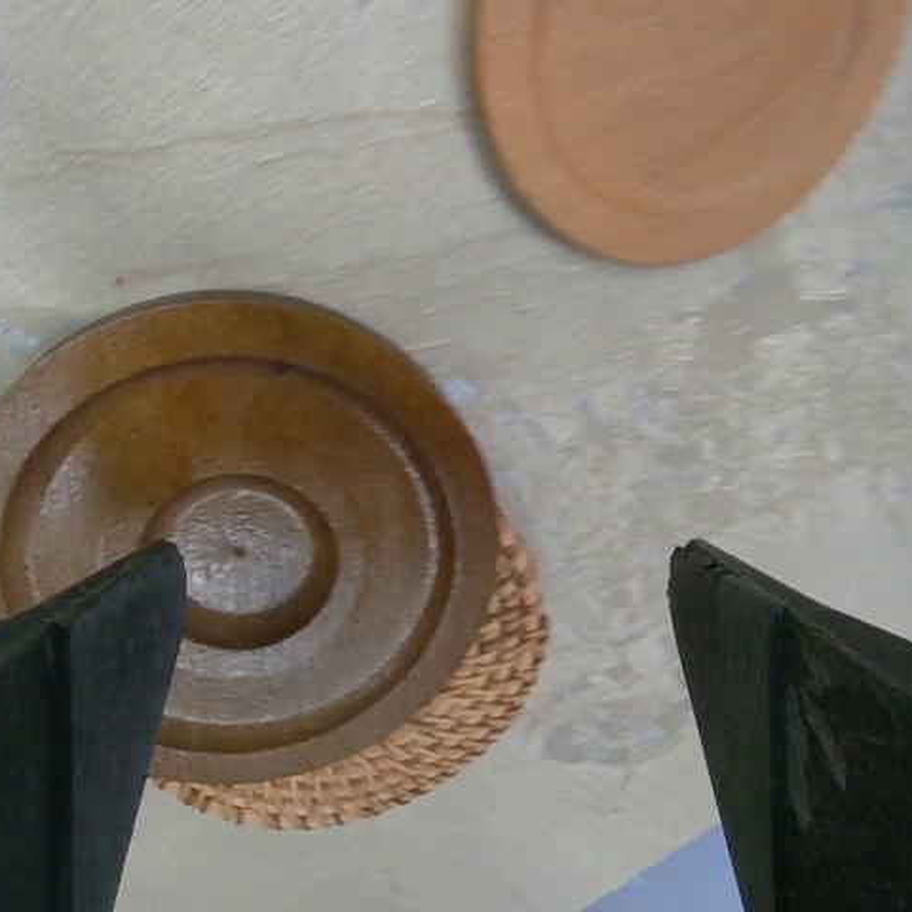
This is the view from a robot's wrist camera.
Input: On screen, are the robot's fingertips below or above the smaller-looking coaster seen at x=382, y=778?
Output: above
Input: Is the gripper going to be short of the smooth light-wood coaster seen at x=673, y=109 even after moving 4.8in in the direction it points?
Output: no
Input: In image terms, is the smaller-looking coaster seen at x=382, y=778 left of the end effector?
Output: yes
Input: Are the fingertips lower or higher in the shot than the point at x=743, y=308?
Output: lower
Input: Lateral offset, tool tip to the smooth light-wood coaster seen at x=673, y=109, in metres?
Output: right by 0.049m
